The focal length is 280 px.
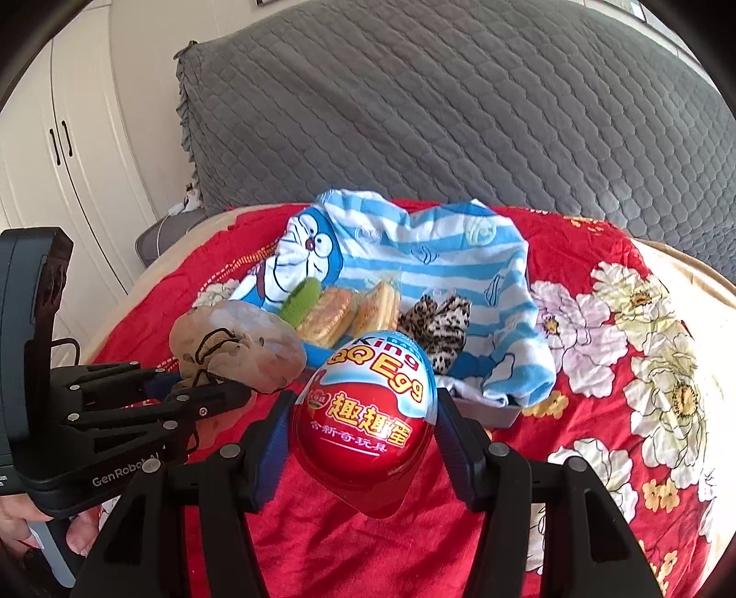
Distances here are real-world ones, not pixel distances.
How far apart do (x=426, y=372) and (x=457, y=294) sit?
0.711ft

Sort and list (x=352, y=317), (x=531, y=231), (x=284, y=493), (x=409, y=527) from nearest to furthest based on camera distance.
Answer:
1. (x=409, y=527)
2. (x=284, y=493)
3. (x=352, y=317)
4. (x=531, y=231)

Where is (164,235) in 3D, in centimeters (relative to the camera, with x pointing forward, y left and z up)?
(80.8, 73.7, 31.6)

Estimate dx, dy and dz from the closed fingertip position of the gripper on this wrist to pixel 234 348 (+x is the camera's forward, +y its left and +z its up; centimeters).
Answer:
(1.3, 7.3, 2.2)

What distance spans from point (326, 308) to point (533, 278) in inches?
9.75

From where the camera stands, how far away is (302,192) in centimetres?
62.3

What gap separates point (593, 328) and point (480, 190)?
1.263 feet

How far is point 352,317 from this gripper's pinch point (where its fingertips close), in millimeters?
165

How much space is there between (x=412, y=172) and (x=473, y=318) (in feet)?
1.304

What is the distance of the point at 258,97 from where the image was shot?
1.597 ft

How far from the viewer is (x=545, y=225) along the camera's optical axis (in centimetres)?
36.0

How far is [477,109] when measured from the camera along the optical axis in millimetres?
399

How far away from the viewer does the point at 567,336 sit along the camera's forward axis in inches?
9.01

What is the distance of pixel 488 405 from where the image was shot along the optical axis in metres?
0.170

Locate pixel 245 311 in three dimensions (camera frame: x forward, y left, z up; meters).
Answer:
(0.162, 0.074, 0.007)

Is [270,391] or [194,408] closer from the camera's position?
[194,408]

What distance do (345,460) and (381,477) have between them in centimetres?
1.5

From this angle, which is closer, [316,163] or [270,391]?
[270,391]

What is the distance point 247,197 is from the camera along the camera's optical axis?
668 millimetres

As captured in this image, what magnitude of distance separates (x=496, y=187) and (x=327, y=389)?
1.842 ft

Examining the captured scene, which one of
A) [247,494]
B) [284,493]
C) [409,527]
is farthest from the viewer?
[284,493]

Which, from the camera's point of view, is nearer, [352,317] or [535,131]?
[352,317]

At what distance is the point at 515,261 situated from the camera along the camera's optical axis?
257 mm

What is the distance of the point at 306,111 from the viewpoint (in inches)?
19.45

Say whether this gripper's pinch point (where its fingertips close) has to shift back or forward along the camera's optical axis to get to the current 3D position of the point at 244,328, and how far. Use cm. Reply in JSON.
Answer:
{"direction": "forward", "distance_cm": 2.5}

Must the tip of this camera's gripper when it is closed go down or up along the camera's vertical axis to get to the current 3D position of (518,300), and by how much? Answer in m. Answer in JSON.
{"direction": "up", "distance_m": 0.056}

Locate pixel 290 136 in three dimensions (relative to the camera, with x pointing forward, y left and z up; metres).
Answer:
(0.541, 0.178, 0.434)
